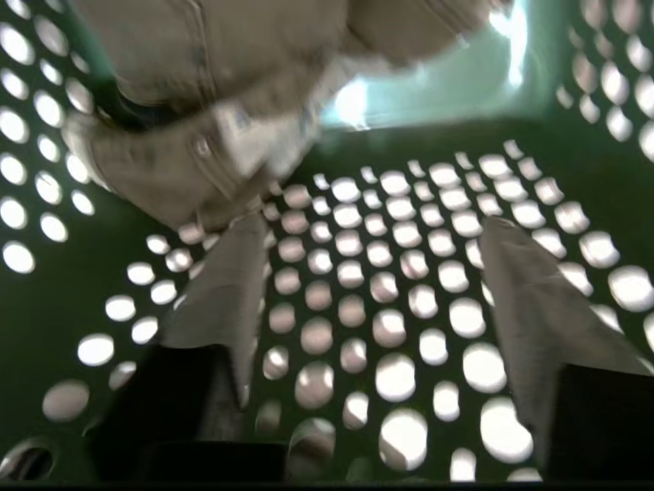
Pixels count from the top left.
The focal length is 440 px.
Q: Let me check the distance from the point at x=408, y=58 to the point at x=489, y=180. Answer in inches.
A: around 3.9in
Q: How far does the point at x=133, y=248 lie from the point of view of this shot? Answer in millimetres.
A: around 300mm
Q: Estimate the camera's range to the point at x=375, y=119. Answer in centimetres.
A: around 37.1cm
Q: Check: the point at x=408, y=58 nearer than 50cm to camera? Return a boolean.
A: true
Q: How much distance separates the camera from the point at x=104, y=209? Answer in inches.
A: around 12.1in
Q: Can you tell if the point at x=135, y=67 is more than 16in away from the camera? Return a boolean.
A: false
